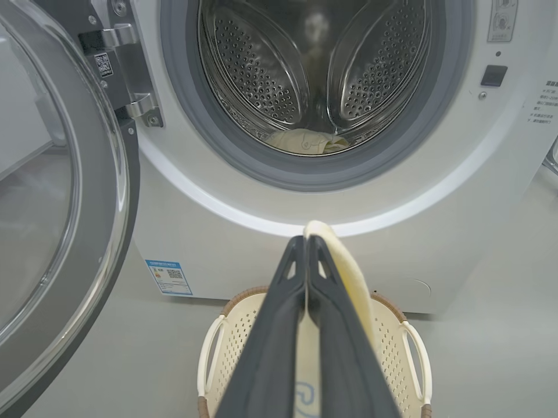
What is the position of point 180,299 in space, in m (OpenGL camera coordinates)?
(-0.201, -0.186, -0.606)

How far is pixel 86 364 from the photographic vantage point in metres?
0.520

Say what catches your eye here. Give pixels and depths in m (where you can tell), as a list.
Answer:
- basket (400, 343): 0.412 m
- clothes (342, 260)

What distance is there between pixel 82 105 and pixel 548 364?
778 millimetres

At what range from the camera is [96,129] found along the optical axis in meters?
0.222

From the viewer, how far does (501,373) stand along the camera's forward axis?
1.542ft

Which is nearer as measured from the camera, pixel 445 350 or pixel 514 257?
pixel 445 350

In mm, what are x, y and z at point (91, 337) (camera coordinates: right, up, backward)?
(-347, -238, -555)

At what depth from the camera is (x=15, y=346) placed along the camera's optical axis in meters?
0.203

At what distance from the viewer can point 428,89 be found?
0.305 metres

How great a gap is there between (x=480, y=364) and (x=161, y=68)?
2.234 feet

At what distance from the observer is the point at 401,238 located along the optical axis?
41.7 centimetres

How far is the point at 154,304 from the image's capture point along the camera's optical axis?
1.971 feet

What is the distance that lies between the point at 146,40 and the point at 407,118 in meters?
0.307

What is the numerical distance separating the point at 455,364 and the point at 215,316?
1.497 ft

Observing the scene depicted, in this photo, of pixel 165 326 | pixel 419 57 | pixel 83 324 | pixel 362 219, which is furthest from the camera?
pixel 165 326

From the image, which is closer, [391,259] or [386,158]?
[386,158]

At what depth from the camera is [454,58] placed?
0.272 metres
